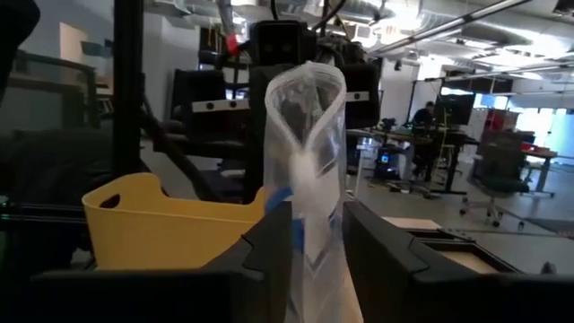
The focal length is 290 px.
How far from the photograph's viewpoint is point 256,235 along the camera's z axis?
0.07 m

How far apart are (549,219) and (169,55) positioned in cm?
591.0

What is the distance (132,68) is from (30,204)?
0.35 m

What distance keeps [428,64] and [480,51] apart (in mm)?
822

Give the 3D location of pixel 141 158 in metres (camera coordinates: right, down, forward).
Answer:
(-0.302, -0.010, 0.585)

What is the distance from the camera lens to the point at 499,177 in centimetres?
353.9

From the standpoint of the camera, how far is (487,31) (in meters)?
4.52

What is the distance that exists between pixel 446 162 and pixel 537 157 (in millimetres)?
1186

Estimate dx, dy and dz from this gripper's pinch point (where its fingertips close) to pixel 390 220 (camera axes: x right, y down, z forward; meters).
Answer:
(0.261, 0.136, 0.676)

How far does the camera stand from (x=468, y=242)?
652mm

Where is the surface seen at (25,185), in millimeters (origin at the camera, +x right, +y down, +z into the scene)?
(-506, 42, 549)

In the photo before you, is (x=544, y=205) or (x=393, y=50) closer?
(x=544, y=205)

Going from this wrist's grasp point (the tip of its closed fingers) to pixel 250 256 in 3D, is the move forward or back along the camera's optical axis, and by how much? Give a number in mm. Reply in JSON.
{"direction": "back", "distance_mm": 46}

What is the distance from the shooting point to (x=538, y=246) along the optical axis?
2.91 metres

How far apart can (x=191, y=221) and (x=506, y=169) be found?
4219mm

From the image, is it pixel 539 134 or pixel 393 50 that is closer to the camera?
pixel 539 134

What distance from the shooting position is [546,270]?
52.2 cm

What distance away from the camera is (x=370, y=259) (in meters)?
0.08

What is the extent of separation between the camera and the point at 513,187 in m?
3.45

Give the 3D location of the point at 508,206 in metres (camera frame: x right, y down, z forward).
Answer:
(2.926, 0.587, 3.861)

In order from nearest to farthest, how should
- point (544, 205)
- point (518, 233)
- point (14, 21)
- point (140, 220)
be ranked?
point (140, 220)
point (14, 21)
point (518, 233)
point (544, 205)

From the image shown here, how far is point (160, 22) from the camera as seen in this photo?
4.68 m

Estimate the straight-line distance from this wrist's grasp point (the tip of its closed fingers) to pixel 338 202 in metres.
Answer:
0.01

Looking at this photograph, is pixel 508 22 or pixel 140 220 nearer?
pixel 140 220

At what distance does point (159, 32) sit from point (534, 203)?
624.3 centimetres

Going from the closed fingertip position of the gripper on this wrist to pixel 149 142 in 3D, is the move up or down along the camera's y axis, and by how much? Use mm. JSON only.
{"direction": "up", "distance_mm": 56}

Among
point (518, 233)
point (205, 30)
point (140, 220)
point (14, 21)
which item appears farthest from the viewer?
point (205, 30)
